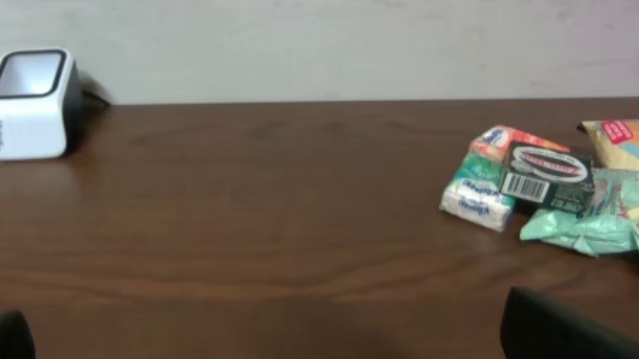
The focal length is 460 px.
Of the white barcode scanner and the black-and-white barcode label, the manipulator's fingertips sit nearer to the black-and-white barcode label.
